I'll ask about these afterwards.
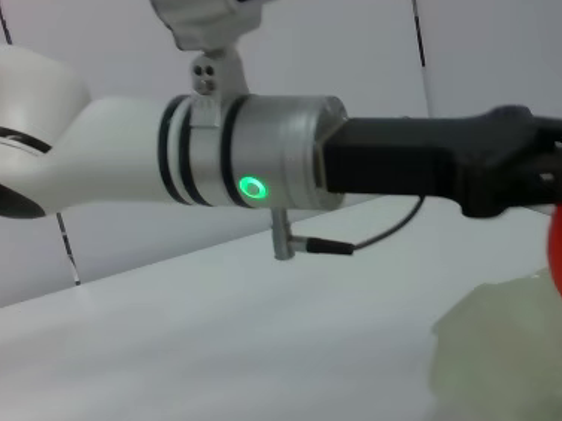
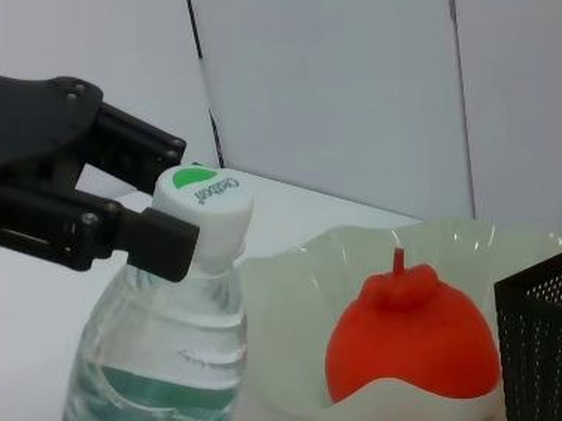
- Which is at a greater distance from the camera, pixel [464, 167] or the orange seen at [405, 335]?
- pixel [464, 167]
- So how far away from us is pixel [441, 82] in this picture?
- about 65.7 cm
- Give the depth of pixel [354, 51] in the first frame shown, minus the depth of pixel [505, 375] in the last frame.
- 59.8 cm
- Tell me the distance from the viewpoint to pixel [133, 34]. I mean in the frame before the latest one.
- about 86.7 cm
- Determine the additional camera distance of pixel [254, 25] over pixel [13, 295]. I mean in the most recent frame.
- about 12.7 cm
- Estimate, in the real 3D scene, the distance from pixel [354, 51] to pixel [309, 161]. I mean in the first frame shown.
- about 53.4 cm
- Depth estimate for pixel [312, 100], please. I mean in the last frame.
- about 81.2 cm
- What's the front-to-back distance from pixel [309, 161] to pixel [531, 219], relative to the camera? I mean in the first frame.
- about 39.6 cm
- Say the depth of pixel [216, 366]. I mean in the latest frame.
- about 31.6 cm
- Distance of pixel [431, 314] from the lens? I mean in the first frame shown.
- about 66.1 cm
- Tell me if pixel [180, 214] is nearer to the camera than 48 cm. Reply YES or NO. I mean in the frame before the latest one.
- NO
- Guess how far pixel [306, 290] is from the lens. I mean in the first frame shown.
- about 75.7 cm
